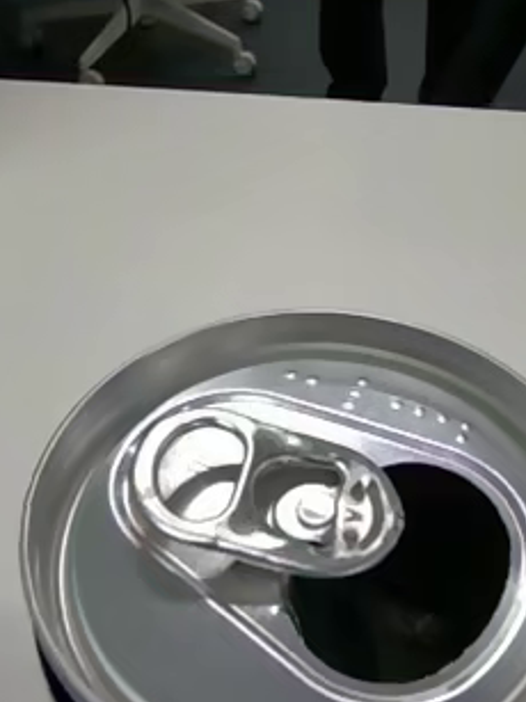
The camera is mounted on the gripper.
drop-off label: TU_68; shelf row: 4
From the camera's point of view, which is nearer: point column 124, row 570 or point column 440, row 238?
point column 124, row 570
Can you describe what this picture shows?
A close view of the top of a metal drink can on a pale table, with a chair base and a person's dark-clothed legs in the background.
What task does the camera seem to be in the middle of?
Approaching a drink can
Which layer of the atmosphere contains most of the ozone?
The stratosphere
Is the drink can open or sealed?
The can is open.
Camera distance of point column 339, row 362?
100 mm
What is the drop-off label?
The drop-off label is TU_68.
I'd like the distance from the camera to the aluminum can seen at column 325, row 591.
78 mm
